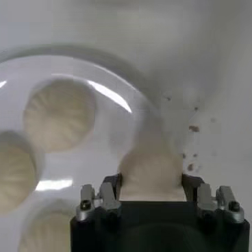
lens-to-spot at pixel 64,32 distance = 33 cm.
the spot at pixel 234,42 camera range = 37 cm.
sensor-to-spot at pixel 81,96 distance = 32 cm.
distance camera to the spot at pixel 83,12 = 34 cm.
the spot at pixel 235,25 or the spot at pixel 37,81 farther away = The spot at pixel 235,25.
